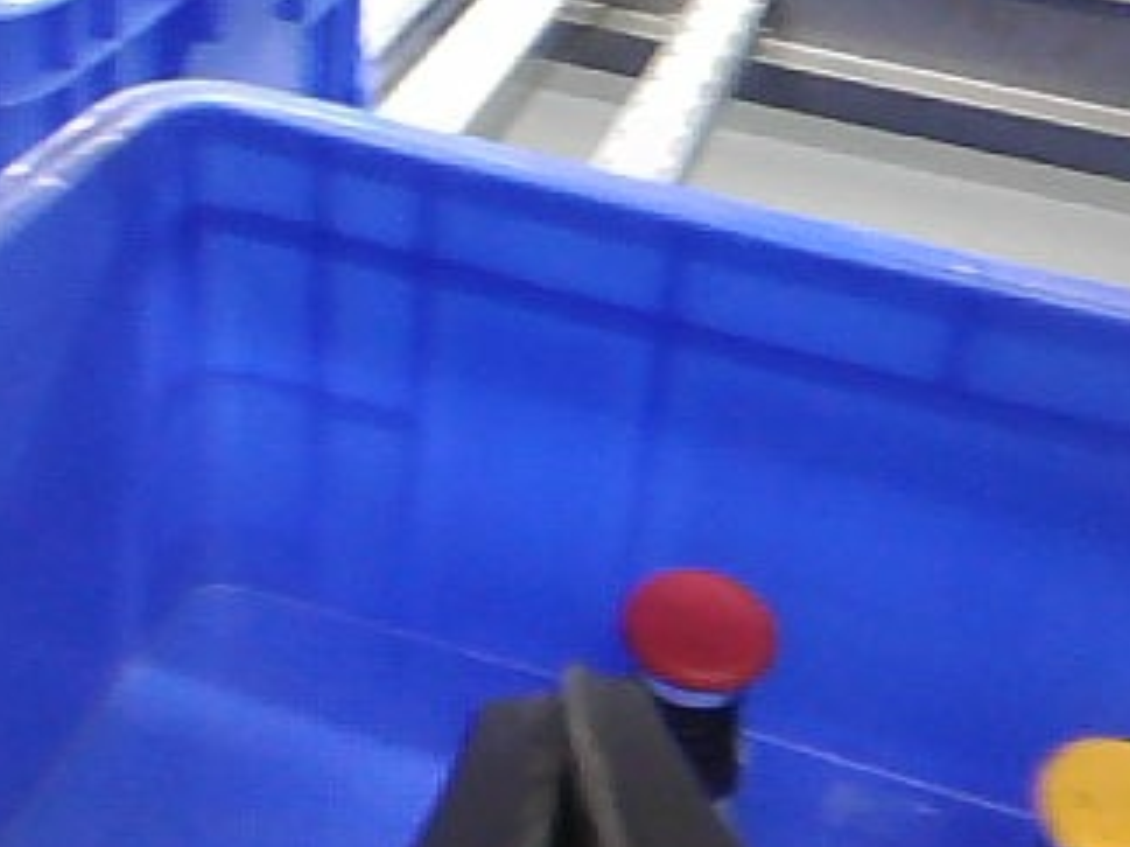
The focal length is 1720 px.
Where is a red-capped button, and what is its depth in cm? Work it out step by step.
Pixel: (701, 631)
Opposite edges: (624, 631), (774, 631)
Size in the image = 774 - 624 = 150 px
Real size ≈ 3.6 cm
Depth = focal length · real size / size in the image = 1720 · 3.6 / 150 = 41.3 cm
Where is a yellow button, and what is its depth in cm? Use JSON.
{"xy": [1121, 806], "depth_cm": 37.7}
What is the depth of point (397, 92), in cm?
80.7
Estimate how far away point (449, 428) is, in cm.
46.2
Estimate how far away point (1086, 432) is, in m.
0.407
